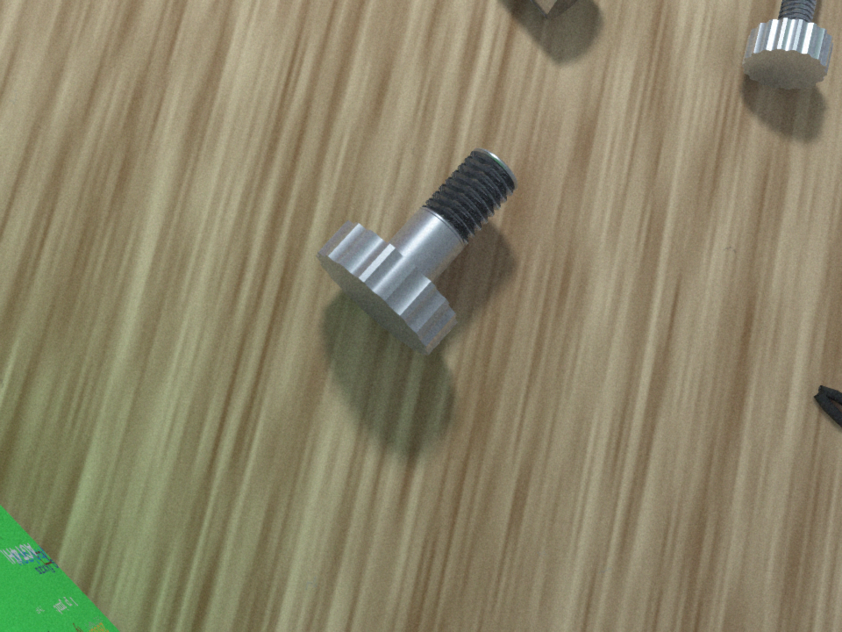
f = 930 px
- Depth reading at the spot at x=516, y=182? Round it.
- Roughly 30 cm from the viewpoint.
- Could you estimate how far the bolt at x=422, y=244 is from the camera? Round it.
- Close to 29 cm.
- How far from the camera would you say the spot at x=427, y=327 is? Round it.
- About 28 cm.
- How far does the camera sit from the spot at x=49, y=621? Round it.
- About 26 cm from the camera.
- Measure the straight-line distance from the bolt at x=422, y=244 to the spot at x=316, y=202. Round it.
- About 5 cm apart.
